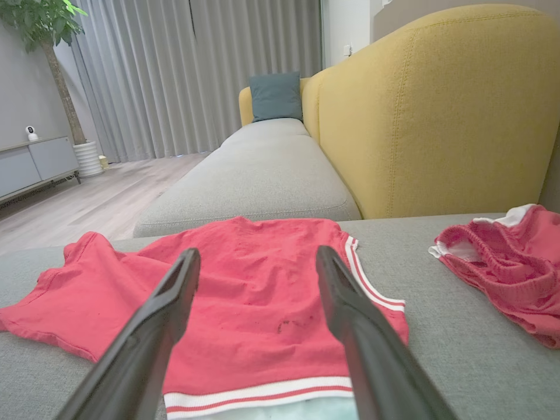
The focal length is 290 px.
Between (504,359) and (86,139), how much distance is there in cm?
403.0

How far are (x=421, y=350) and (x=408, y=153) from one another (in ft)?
1.345

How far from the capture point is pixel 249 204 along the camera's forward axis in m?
0.672

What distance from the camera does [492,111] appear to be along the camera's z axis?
1.673 feet

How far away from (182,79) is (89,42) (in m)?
1.205

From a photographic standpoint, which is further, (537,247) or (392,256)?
(392,256)

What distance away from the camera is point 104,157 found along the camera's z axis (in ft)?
11.458

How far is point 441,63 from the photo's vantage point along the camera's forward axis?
49.6 cm

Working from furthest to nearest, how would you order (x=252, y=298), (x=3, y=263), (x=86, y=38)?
(x=86, y=38) > (x=3, y=263) > (x=252, y=298)

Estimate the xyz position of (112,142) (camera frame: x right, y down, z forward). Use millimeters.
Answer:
(-2264, -926, 3776)

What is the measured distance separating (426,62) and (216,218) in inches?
19.22

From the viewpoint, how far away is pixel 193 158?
3.433m

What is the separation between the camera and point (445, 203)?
56.8 centimetres

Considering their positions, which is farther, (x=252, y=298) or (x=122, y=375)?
(x=252, y=298)

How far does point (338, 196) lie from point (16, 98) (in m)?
3.382

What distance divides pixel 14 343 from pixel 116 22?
13.713 feet

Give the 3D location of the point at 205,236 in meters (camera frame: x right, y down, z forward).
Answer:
(-0.094, 0.034, 0.355)

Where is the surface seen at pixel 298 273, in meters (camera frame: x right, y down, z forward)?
(0.019, 0.066, 0.299)

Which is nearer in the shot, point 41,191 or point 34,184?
point 34,184

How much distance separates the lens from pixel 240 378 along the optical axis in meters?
0.197

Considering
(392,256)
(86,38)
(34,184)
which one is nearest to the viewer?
(392,256)

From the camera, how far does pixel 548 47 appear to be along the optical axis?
48.6 centimetres

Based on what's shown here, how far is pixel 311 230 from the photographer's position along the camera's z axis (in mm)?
386
